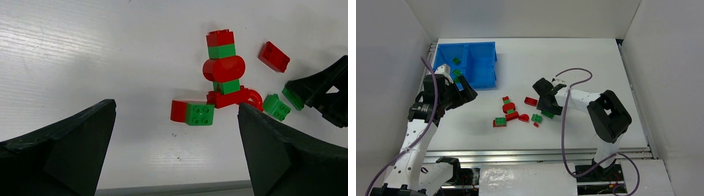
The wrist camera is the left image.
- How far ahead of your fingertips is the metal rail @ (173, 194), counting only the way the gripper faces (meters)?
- about 0.012 meters
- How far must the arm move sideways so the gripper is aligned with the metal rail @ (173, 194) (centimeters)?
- left 1.3 centimeters
